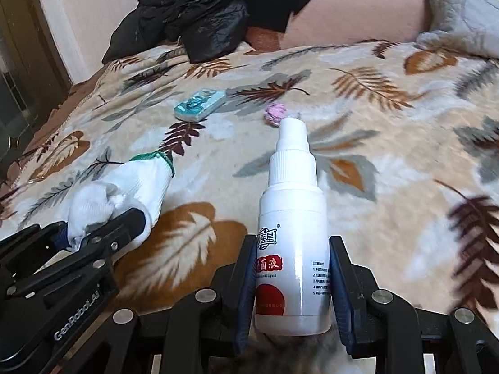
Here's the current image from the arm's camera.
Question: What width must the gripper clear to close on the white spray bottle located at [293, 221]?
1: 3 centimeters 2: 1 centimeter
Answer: 1

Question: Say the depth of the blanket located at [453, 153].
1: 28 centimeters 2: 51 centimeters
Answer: 1

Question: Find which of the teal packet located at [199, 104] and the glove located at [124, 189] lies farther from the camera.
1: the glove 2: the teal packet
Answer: 2

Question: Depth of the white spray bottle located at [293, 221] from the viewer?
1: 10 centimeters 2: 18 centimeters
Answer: 1

